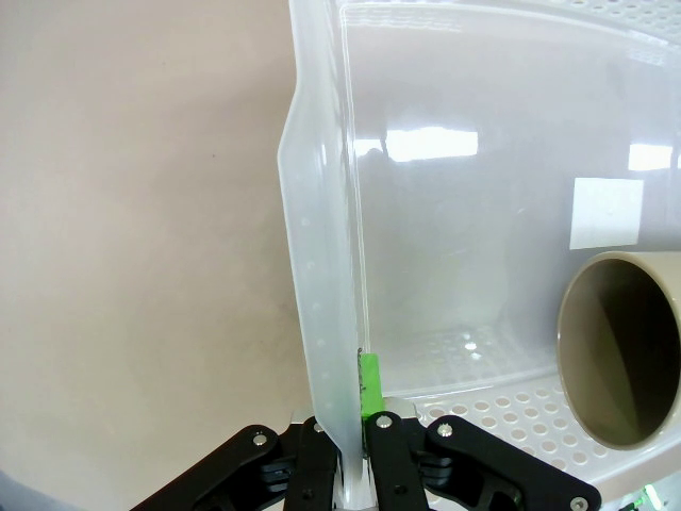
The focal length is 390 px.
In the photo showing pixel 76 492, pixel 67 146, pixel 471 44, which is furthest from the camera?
pixel 76 492

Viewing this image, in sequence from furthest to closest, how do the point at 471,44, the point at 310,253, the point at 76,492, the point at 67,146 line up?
the point at 76,492 > the point at 67,146 > the point at 471,44 > the point at 310,253

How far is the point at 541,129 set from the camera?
149mm

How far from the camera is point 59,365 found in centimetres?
21.0

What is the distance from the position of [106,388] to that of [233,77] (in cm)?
20.5

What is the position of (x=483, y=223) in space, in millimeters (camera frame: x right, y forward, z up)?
(64, 163, 17)

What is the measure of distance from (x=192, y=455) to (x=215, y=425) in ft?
0.13

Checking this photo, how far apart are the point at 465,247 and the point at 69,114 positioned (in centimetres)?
21.2

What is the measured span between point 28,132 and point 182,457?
0.23 m

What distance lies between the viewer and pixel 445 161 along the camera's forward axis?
15.5 centimetres

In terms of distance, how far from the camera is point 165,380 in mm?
207

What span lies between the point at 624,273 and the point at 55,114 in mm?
315

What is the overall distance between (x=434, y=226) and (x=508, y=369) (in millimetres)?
93

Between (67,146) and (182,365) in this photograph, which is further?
(182,365)

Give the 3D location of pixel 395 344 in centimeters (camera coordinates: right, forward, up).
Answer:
(2.7, 18.6, -4.1)

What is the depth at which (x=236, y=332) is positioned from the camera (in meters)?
0.19

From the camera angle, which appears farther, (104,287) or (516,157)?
(104,287)

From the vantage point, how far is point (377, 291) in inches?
6.99

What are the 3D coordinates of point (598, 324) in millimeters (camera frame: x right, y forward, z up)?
(136, 170, -33)

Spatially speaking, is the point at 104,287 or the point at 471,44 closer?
the point at 471,44

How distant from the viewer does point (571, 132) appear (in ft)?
0.49

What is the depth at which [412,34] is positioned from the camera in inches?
5.46

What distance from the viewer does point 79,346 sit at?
20.4cm
